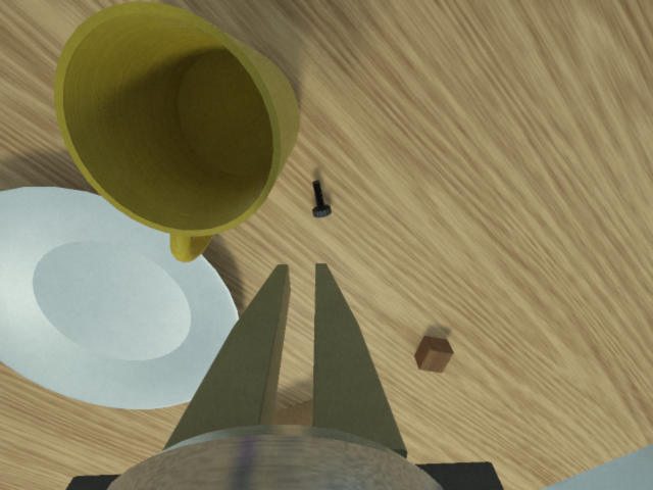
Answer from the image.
Input: tool tip to the bolt, distance please
Measure in cm. Just the number.
Output: 9.4
Input: I wonder which is closer to the gripper fingertips, the mug or the plate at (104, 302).
Output: mug
Input: Which way should the end effector shift to line up with the surface at (507, 240), left or right?
Output: right
